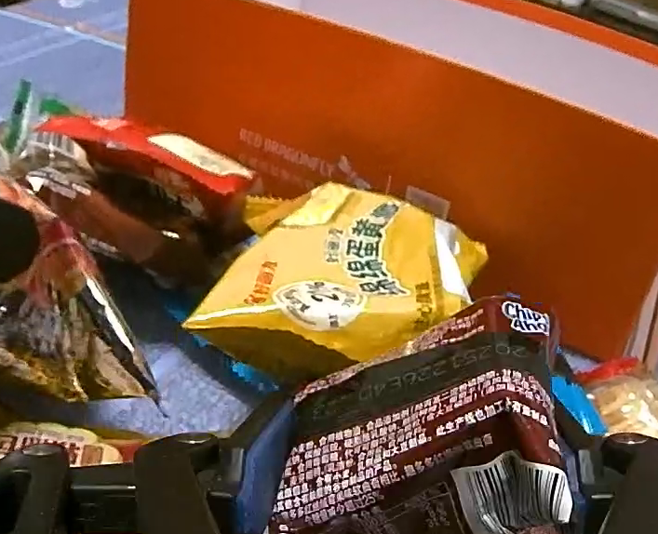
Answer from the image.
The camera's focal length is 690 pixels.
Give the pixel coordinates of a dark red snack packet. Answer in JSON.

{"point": [421, 445]}

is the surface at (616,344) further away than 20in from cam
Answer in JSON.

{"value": false}

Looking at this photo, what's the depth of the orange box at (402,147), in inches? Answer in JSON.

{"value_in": 11.3}

